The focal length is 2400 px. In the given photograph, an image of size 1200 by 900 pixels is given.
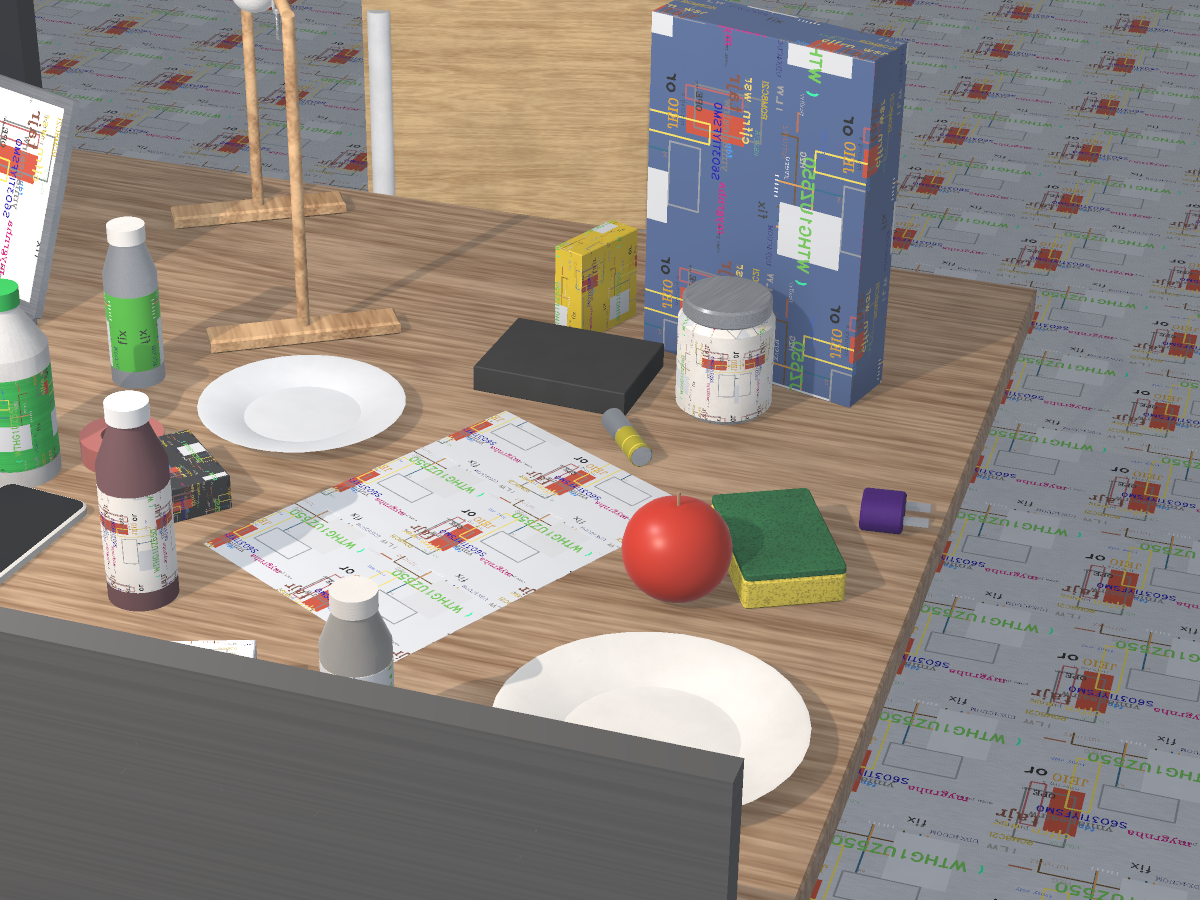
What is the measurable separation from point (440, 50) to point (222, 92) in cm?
210.1

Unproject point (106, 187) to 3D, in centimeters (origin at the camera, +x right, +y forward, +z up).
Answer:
(-47.3, 230.1, 25.1)

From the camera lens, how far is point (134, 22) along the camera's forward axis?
5.31m

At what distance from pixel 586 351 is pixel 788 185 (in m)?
0.22

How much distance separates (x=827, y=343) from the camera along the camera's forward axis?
6.288 ft

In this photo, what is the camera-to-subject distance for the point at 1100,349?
3.97 m

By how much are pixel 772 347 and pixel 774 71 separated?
8.48 inches

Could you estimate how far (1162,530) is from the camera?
3.46 meters

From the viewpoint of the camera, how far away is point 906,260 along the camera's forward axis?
4265 mm

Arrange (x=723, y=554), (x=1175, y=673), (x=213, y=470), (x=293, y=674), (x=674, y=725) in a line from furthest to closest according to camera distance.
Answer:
(x=1175, y=673) > (x=213, y=470) > (x=723, y=554) > (x=674, y=725) > (x=293, y=674)

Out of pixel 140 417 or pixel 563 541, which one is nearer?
pixel 140 417

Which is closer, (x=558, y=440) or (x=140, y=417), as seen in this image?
(x=140, y=417)

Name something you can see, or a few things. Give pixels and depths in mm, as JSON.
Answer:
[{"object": "jar", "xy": [725, 350], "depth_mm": 1864}, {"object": "box", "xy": [597, 277], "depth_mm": 2010}]

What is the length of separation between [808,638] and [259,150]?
2.745ft

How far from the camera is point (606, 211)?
3.03 metres

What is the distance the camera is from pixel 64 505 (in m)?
1.76

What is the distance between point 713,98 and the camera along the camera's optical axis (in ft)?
6.18

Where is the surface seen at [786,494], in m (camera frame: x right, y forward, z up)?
(0.136, 1.751, -0.032)
